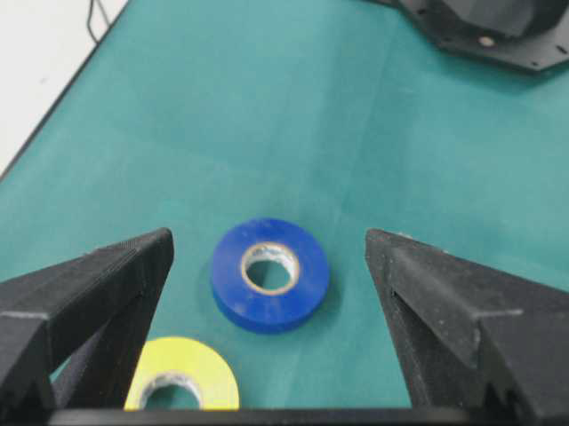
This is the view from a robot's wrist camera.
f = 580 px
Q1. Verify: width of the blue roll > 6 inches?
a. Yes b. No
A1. b

